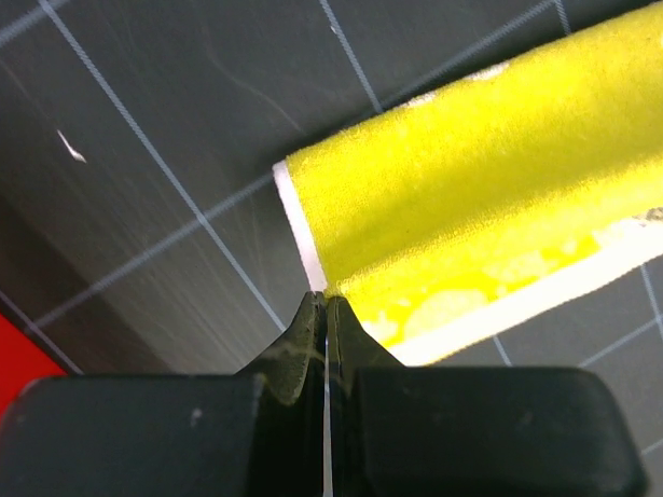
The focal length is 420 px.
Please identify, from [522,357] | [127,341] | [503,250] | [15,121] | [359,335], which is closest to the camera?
[359,335]

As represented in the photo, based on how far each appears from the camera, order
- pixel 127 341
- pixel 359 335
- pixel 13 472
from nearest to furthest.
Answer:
pixel 13 472 < pixel 359 335 < pixel 127 341

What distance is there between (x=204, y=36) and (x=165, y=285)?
122mm

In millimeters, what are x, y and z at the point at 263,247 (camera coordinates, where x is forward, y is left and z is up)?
(223, 36, 1)

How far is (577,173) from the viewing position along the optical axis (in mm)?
168

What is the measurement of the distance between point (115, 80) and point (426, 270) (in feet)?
0.52

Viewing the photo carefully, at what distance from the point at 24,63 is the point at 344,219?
15.4 cm

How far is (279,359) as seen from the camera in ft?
0.29

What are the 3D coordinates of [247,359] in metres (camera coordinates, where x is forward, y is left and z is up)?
(0.240, 0.048, -0.063)

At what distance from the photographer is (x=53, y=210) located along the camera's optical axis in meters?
0.20

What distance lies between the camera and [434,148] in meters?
0.18

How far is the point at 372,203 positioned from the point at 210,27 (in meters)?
0.11

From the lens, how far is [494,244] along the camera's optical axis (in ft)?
0.53

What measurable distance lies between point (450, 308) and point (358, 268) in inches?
4.09

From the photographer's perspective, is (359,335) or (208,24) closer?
(359,335)

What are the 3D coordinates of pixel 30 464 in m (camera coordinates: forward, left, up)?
(0.030, 0.021, -0.015)

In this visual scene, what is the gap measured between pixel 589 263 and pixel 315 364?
22.0cm

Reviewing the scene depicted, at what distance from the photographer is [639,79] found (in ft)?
0.58

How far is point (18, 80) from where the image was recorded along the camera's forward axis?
18.4 centimetres

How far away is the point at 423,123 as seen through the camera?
0.18 metres

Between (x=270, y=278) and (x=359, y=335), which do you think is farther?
(x=270, y=278)

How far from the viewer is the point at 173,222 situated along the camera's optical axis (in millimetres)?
212

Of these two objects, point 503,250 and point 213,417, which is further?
point 503,250
